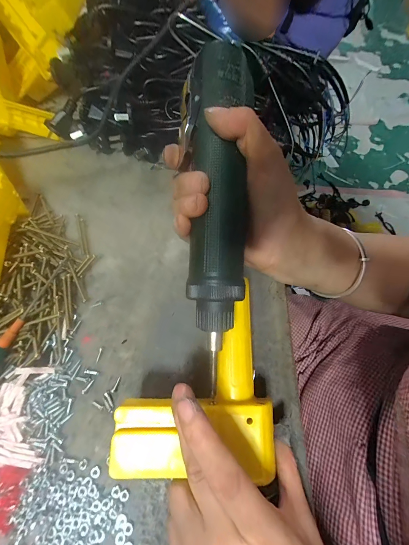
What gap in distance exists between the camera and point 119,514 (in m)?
0.192

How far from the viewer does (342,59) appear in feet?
5.861

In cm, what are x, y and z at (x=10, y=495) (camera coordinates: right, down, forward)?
(-15.0, 17.2, 19.4)

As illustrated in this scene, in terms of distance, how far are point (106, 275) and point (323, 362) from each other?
0.324 meters

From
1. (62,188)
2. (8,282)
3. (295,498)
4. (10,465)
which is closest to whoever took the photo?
(295,498)

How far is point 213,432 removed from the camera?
0.135 meters

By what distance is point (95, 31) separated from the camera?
331 mm

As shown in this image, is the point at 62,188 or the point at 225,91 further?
the point at 62,188

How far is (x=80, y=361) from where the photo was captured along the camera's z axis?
0.237 m

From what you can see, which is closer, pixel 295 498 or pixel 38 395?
pixel 295 498

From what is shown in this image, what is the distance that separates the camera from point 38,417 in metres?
0.216

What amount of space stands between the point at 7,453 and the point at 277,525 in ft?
0.703

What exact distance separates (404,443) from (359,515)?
123 mm

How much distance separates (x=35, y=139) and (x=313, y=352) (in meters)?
0.509

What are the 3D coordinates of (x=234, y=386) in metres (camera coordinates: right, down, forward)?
(0.022, 0.084, 0.185)

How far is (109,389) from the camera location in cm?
22.7

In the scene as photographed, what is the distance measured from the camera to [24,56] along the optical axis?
34.0 centimetres

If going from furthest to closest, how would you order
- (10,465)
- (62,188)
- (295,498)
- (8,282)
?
(62,188) > (8,282) > (10,465) > (295,498)

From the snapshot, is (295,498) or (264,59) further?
(264,59)

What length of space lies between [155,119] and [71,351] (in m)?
0.292

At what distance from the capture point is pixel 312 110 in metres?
0.385

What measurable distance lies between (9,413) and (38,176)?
0.891ft

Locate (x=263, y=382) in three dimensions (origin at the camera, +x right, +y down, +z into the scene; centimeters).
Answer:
(5.4, 10.1, 22.9)
